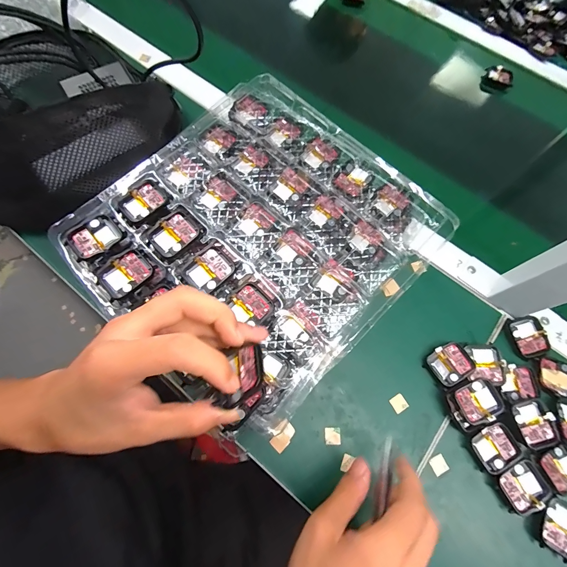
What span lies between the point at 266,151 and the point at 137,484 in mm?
404

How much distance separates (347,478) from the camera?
251mm

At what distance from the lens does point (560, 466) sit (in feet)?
0.985

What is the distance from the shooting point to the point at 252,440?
0.970 ft

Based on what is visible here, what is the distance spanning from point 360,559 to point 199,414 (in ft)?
0.482

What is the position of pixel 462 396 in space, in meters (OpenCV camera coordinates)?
(0.182, 0.115, 0.309)

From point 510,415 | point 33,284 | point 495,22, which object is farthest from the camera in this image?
point 33,284

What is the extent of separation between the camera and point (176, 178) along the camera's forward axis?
0.319 metres

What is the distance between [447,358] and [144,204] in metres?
0.355

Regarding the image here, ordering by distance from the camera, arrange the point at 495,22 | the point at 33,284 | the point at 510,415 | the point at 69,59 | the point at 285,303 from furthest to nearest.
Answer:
the point at 33,284, the point at 495,22, the point at 69,59, the point at 510,415, the point at 285,303

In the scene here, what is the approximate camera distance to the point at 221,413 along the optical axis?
0.637 ft

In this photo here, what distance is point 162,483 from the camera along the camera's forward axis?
15.34 inches

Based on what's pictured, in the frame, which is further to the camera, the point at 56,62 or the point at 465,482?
the point at 56,62

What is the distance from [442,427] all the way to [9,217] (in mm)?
526

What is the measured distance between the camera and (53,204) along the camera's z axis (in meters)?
0.348

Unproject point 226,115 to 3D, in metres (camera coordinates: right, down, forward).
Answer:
(-0.066, -0.195, 0.351)

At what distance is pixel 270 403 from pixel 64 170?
0.328 m

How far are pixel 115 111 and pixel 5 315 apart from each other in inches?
42.25

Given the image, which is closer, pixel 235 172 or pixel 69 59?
pixel 235 172

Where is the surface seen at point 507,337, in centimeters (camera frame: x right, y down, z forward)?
(25.8, 6.3, 34.9)

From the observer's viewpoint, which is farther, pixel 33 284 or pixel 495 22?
pixel 33 284

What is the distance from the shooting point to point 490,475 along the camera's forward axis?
29.4cm

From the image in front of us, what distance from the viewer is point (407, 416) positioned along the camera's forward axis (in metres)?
0.315
